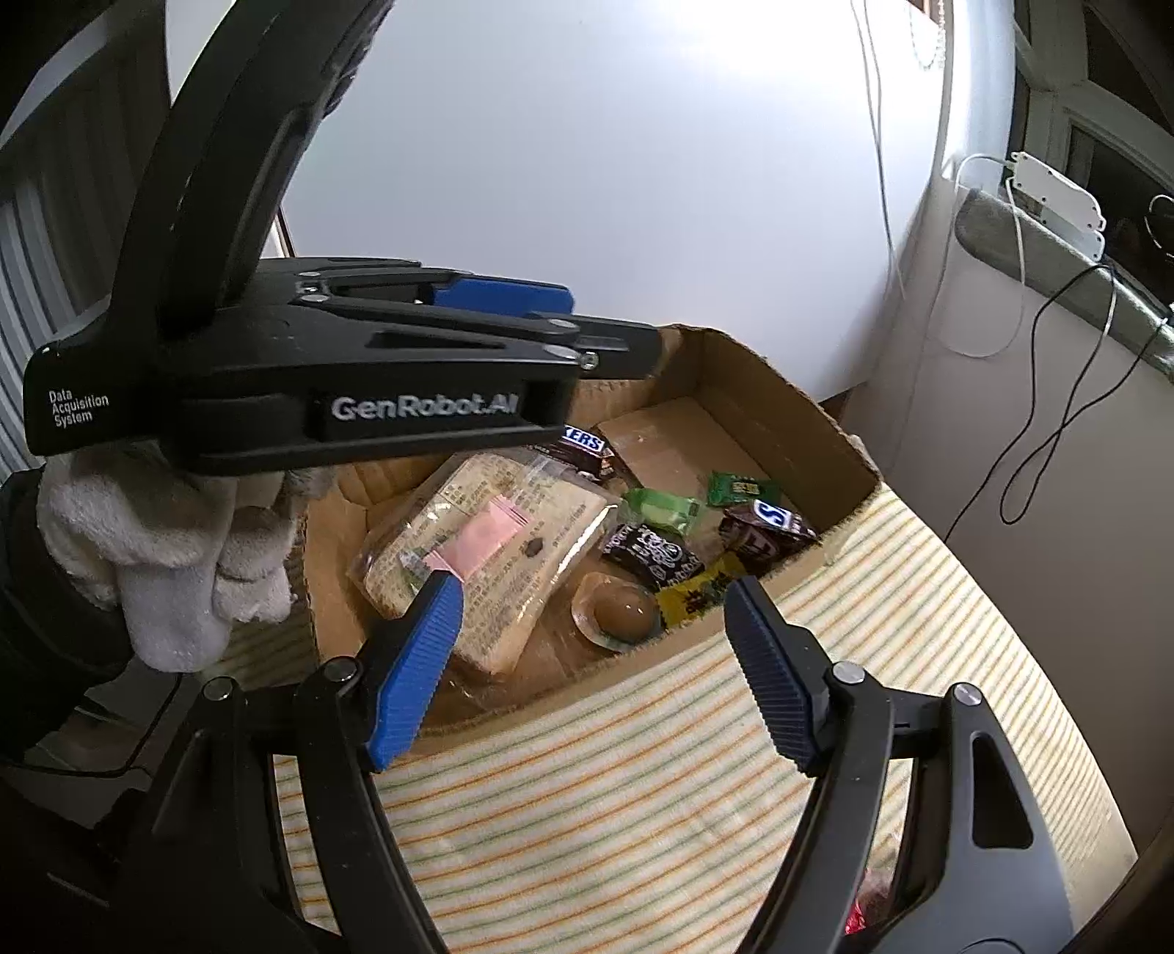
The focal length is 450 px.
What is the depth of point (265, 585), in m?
0.111
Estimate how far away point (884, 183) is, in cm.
31.7
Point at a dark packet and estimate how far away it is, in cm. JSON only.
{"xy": [658, 561], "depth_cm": 22.0}
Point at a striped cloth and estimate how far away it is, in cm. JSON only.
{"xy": [629, 820], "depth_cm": 14.3}
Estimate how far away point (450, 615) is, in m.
0.101
